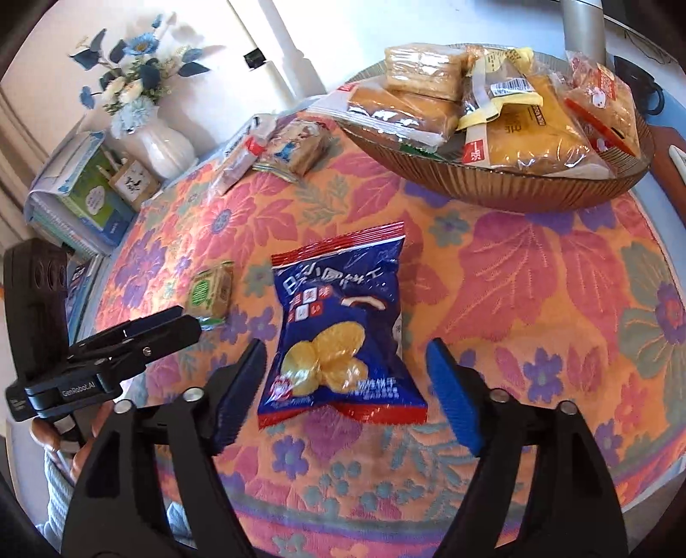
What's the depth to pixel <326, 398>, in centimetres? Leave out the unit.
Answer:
11.3
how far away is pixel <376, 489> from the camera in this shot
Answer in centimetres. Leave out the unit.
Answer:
10.5
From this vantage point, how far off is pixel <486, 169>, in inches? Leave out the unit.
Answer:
3.6
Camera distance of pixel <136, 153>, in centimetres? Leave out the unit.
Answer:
45.3
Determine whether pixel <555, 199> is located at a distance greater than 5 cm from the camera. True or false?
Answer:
true
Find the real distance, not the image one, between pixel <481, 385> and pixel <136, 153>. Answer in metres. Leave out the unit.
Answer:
0.756
